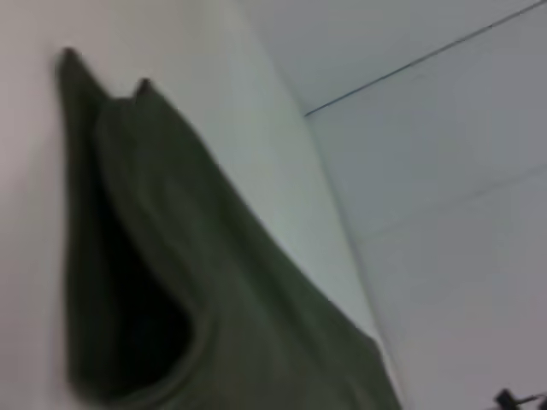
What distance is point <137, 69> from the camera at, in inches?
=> 15.5 in
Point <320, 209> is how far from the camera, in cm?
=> 96.6 cm
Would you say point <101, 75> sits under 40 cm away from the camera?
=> yep
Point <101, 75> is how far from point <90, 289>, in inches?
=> 6.3 in
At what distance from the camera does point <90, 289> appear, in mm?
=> 229 mm
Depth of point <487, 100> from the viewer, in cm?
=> 115.0 cm
